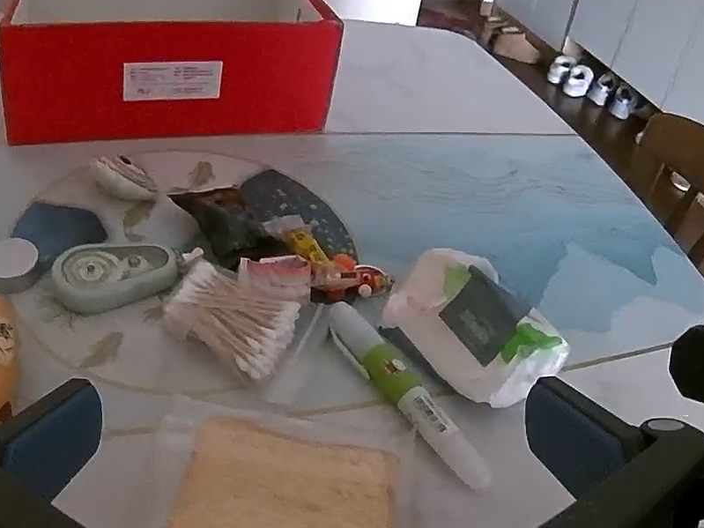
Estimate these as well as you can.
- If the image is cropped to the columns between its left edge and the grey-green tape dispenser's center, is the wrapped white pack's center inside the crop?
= no
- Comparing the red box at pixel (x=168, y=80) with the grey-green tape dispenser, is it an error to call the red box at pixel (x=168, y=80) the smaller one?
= yes
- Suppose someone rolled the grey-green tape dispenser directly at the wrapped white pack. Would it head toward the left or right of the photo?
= right
